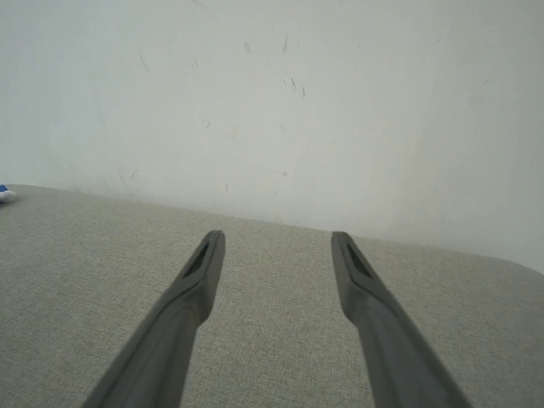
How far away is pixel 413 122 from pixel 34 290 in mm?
558

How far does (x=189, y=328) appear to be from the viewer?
2.99 inches

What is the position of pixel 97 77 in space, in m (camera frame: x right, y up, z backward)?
(-0.340, 0.245, -0.539)

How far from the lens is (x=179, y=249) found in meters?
0.38

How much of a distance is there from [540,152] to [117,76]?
0.74m

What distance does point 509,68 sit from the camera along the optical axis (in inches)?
14.95

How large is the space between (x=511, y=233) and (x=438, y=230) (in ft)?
0.41

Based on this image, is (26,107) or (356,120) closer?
(356,120)

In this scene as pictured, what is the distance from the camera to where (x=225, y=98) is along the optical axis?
1.640ft

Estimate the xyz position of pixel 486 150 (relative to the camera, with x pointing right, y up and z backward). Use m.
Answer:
(0.348, 0.087, -0.437)

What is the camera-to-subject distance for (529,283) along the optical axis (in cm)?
36.7

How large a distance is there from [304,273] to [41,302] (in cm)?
28.6

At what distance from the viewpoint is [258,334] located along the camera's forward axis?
267 mm

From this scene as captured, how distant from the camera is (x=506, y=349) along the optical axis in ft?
0.86

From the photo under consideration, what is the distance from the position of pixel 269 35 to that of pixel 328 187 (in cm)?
27.9

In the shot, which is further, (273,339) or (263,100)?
(263,100)

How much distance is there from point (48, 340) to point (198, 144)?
39.8 cm

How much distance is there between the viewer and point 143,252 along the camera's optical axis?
0.37m

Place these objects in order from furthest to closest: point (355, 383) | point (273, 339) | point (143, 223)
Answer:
point (143, 223) → point (273, 339) → point (355, 383)

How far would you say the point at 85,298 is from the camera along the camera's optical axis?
297 mm

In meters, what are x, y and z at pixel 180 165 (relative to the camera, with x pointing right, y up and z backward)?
(-0.196, 0.083, -0.600)

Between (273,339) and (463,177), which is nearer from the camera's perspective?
(273,339)

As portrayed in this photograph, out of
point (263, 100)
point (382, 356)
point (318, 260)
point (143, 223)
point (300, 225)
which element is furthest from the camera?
point (300, 225)
